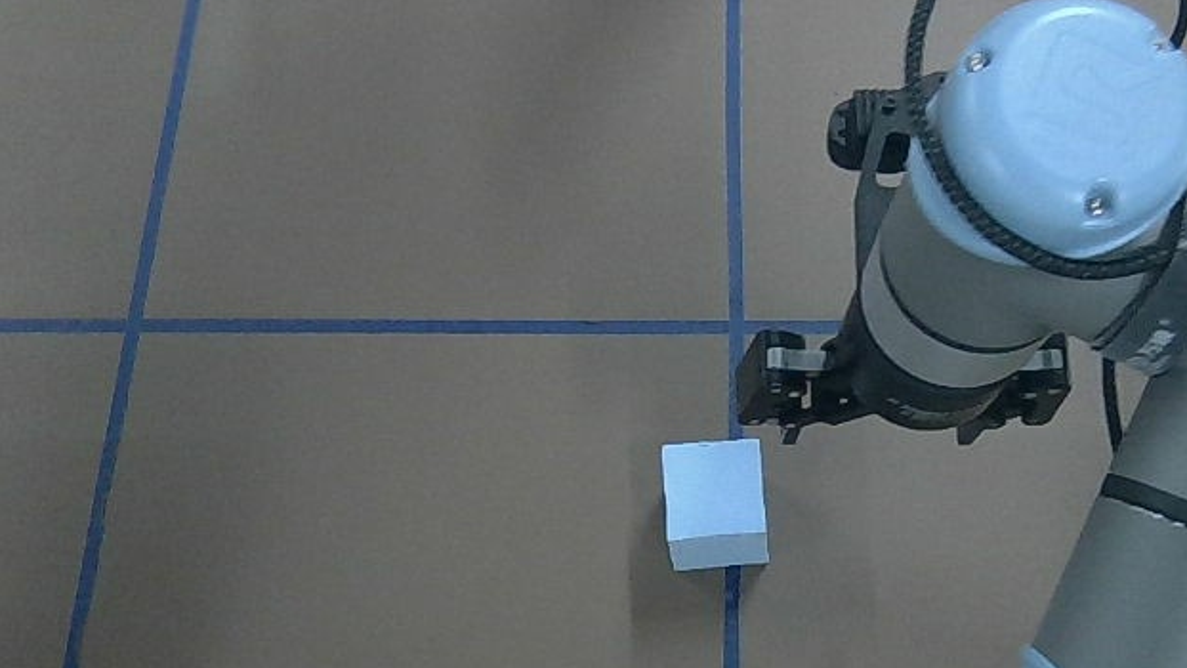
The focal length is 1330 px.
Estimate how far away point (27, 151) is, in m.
0.938
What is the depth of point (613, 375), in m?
0.887
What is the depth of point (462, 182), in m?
0.938
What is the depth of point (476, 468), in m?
0.862
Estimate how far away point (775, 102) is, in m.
0.968
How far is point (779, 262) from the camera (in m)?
0.919
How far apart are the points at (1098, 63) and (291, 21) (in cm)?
77.9
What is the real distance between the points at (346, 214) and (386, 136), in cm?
6.6
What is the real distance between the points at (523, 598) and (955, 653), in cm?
26.9
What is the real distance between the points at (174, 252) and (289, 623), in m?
0.282
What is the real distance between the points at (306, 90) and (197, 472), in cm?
29.9
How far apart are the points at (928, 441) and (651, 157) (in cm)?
28.8
